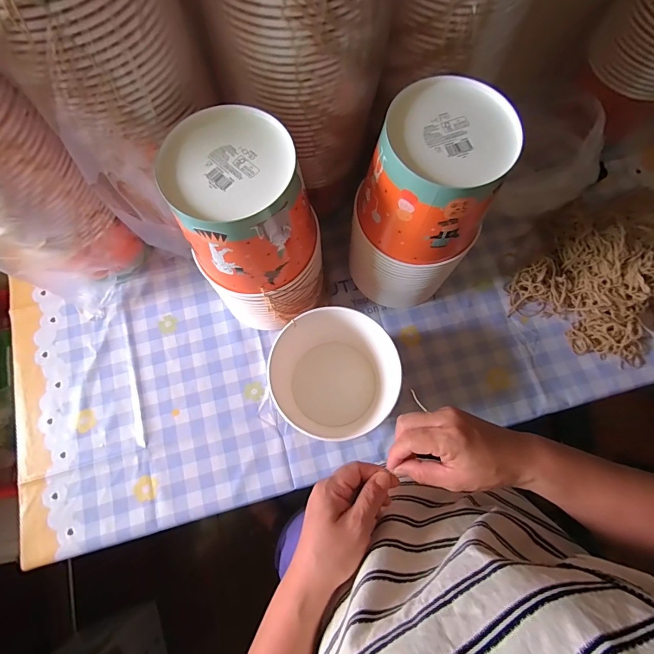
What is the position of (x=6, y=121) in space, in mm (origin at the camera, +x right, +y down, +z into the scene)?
(-306, -196, 345)

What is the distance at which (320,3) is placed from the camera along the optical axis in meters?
0.295

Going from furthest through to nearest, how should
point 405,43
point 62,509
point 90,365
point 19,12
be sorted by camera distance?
point 90,365 > point 62,509 > point 405,43 > point 19,12

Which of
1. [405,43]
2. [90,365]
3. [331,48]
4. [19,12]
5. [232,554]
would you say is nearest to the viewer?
[19,12]

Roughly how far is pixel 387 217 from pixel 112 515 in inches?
22.34

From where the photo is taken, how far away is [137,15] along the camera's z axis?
0.919ft

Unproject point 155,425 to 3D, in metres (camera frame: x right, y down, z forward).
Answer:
(-0.268, 0.153, 0.564)

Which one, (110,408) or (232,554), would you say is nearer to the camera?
(110,408)

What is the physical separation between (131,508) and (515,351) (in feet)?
2.099

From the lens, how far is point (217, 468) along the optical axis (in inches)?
21.49

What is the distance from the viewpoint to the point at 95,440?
560mm

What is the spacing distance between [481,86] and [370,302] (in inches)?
13.14

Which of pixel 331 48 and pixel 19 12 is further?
pixel 331 48

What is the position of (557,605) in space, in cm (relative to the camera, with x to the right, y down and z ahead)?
(13.1, 15.9, 20.6)

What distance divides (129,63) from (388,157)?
235 mm

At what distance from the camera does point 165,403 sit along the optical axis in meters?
0.574

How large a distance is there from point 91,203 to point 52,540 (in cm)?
47.9

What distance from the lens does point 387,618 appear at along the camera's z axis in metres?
0.241

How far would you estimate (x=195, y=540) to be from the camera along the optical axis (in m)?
1.228

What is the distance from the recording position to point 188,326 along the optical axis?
0.612 meters

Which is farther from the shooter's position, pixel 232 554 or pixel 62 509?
pixel 232 554

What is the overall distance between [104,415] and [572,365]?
753mm

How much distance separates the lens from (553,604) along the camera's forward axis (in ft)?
0.681
